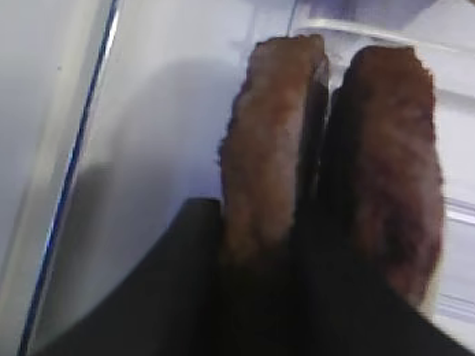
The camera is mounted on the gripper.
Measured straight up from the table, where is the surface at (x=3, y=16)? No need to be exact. It's 0 millimeters up.
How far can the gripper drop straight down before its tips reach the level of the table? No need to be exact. I'd estimate 89 millimeters.
